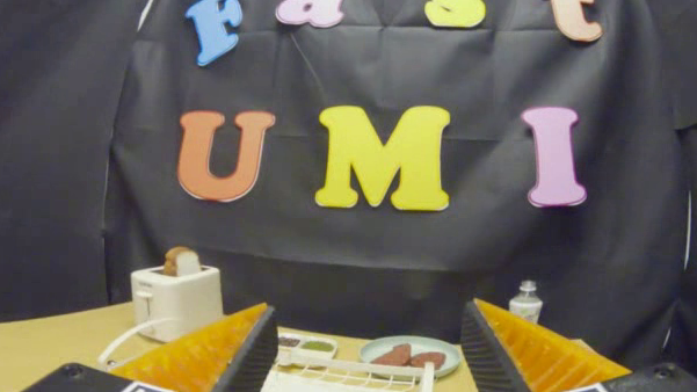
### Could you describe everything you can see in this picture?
Orange and black gripper fingers reach over a light wooden table holding a white toaster with bread in it, a white wire rack, a small dish with dark and green contents, a pale plate with two reddish-brown pieces of food, and a small bottle. Behind the table hangs a black cloth with colourful letters spelling "Fast UMI".

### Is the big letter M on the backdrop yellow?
Yes, the letter M is yellow.

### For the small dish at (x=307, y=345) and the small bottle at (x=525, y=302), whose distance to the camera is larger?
small dish

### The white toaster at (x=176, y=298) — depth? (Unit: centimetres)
66.2

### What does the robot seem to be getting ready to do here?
Preparing food, perhaps breakfast

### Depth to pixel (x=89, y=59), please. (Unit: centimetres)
91.2

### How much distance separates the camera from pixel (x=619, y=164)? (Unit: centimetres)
82.8

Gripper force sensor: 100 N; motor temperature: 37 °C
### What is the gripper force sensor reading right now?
100 N

